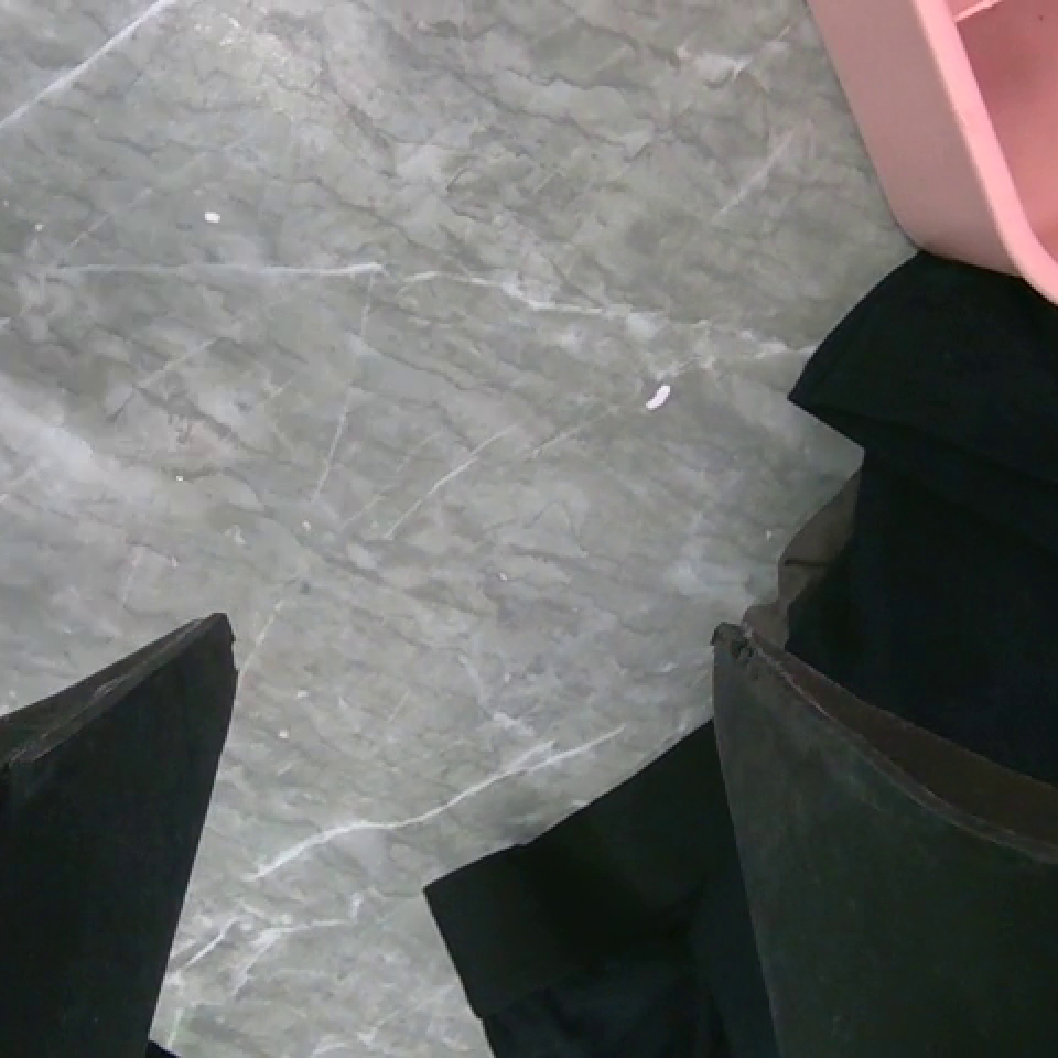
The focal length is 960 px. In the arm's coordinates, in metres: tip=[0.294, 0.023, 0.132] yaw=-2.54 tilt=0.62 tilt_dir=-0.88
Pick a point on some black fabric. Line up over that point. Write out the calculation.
Black fabric: at (1039, 419)
Spot straight below the gripper: (510, 481)
Error right in the image ≈ 0.120 m
Error up in the image ≈ 0.026 m
Image right, in the arm's axes = (cos(yaw), sin(yaw)) = (cos(-2.54), sin(-2.54)) = (-0.824, -0.566)
Image up, in the arm's axes = (-sin(yaw), cos(yaw)) = (0.566, -0.824)
Move = error right · image right + error up · image up = 0.120 · (-0.824, -0.566) + 0.026 · (0.566, -0.824) = (-0.084, -0.089) m
Goal = tip + move = (0.294, 0.023) + (-0.084, -0.089) = (0.210, -0.066) m
Length of the move = √((-0.084)² + (-0.089)²) = 0.122 m
Lined up to begin with (within 0.02 m)? 0.122 ≥ 0.02, so no
